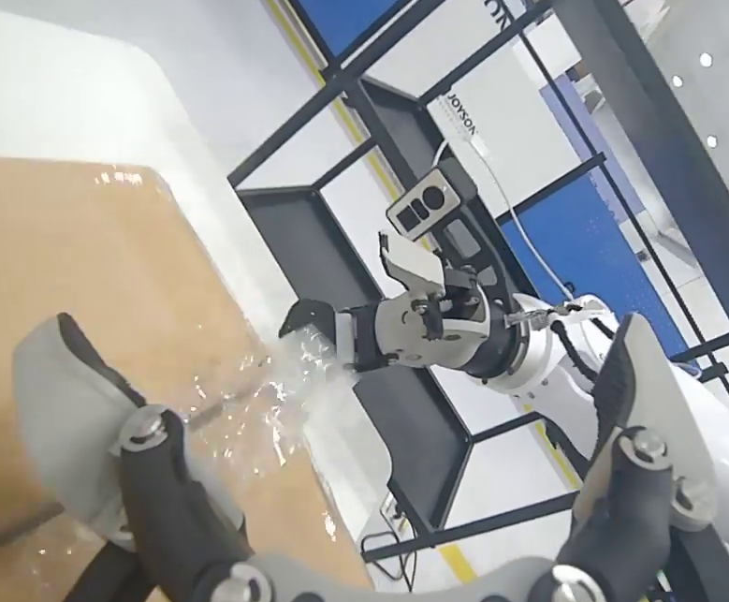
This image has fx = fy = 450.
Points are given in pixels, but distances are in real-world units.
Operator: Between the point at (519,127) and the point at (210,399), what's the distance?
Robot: About 2704 mm
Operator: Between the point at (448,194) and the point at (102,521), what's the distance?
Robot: About 285 mm
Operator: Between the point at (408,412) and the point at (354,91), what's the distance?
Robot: About 665 mm
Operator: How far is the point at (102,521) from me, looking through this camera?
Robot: About 81 mm
